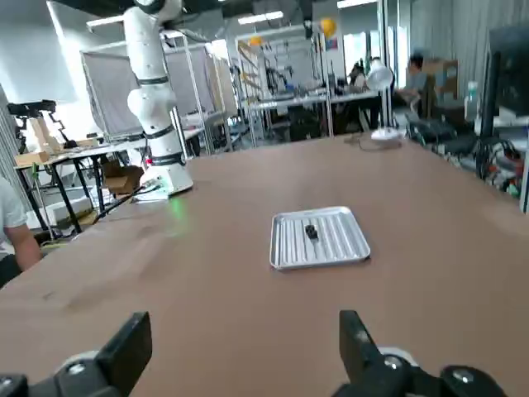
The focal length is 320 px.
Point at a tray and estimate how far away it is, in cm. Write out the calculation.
Location: (324, 236)
Edge pixels: (271, 242), (362, 233)
Apparent size = sqrt((362 - 271)^2 + (242 - 233)^2) = 91 px
Physical size: about 20.1 cm
Depth = focal length * physical size / apparent size = 320 * 20.1 / 91 = 70.7 cm
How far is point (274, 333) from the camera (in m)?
0.47
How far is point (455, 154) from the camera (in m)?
1.16
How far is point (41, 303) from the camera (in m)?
0.64
